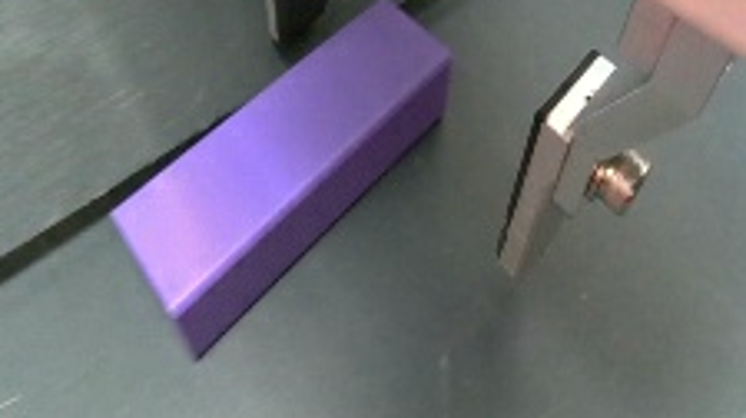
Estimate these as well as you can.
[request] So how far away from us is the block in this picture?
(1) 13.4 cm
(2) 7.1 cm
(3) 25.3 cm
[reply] 1
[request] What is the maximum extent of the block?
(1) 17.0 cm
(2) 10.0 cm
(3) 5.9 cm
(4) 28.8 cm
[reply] 2
